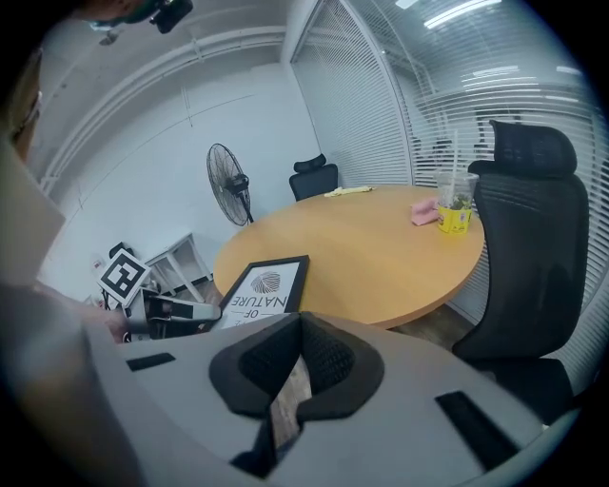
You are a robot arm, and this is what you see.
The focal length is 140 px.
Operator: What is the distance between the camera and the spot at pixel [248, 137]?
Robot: About 1444 mm from the camera.
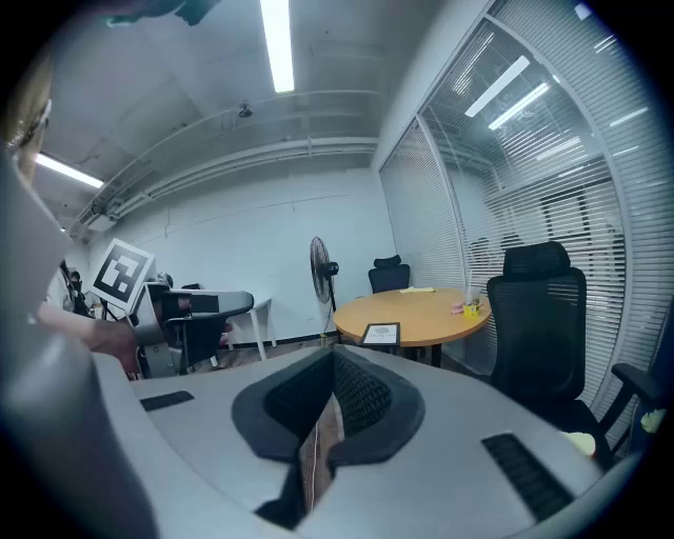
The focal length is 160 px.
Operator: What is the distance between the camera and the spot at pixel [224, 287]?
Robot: About 2173 mm from the camera.
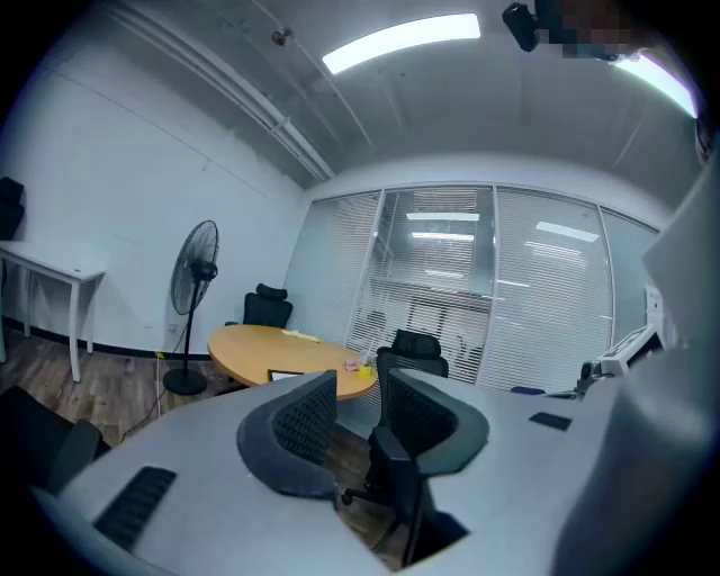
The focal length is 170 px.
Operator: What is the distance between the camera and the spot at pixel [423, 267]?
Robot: About 1357 mm from the camera.
